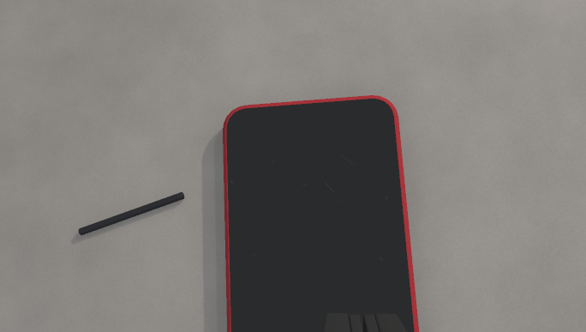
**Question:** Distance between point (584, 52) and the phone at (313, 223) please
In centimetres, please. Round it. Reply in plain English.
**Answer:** Measured point to point, point (584, 52) and the phone at (313, 223) are 14 centimetres apart.

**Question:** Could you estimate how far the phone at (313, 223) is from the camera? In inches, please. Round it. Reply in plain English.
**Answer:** Relative to the camera, the phone at (313, 223) sits at a depth of 8 inches.

